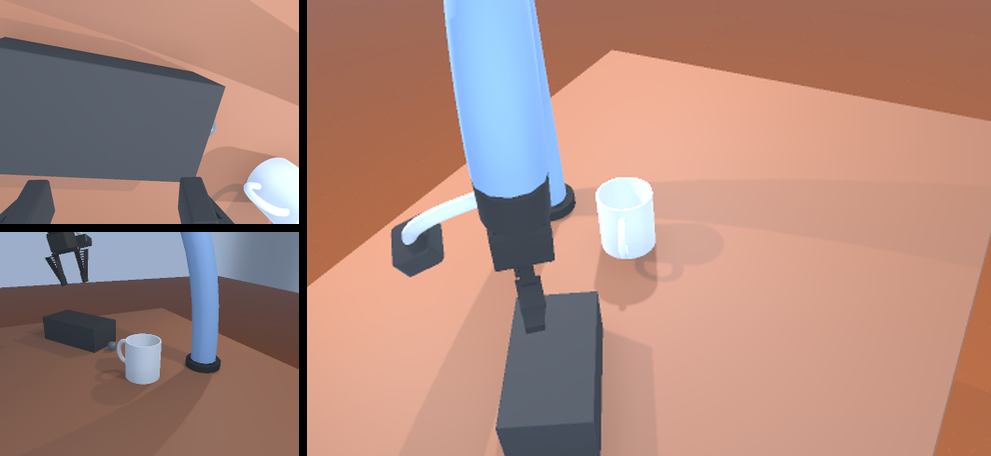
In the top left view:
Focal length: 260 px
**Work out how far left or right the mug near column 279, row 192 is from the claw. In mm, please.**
right: 195 mm

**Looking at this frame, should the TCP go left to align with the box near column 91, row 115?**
yes

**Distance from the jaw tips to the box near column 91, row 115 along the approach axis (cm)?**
approximately 10 cm

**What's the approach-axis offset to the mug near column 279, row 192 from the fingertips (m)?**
approximately 0.16 m

